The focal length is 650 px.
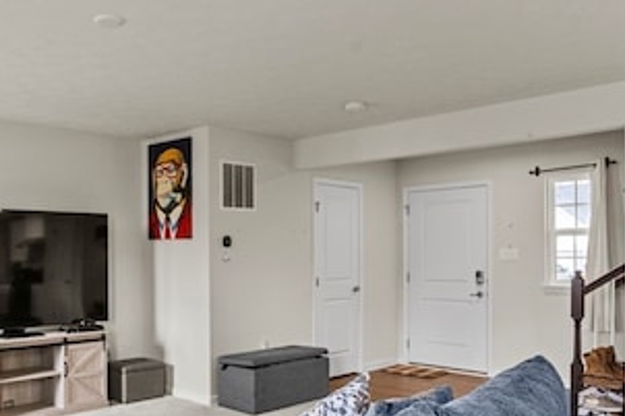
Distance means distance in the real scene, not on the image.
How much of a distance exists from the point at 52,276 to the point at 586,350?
4687mm

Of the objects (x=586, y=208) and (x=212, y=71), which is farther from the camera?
(x=586, y=208)

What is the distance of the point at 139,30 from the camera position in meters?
3.14

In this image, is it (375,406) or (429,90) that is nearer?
(375,406)

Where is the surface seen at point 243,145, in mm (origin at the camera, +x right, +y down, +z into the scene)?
(-640, -547, 5845)

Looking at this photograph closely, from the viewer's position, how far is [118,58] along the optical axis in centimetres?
357

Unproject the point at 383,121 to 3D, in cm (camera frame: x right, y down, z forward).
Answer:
(54, -69, 557)

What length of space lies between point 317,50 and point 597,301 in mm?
3844

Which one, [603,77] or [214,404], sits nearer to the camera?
[603,77]

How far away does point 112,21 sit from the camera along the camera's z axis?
299 cm

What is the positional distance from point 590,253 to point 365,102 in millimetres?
2702

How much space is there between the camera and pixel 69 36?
124 inches

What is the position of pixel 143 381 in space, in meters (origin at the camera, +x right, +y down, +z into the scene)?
(-1.45, 1.49, 5.38)

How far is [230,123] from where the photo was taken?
5.46 meters

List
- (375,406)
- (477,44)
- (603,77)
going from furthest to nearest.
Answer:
(603,77)
(477,44)
(375,406)

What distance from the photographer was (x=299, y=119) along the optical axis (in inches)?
212

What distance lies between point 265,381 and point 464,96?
258cm

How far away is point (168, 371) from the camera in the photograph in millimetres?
5736

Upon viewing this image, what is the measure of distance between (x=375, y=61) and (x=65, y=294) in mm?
3172

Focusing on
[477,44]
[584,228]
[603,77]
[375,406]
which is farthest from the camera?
[584,228]

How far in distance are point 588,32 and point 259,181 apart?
10.2ft

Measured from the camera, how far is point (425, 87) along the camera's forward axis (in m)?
4.53

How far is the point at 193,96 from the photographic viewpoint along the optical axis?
4516 mm
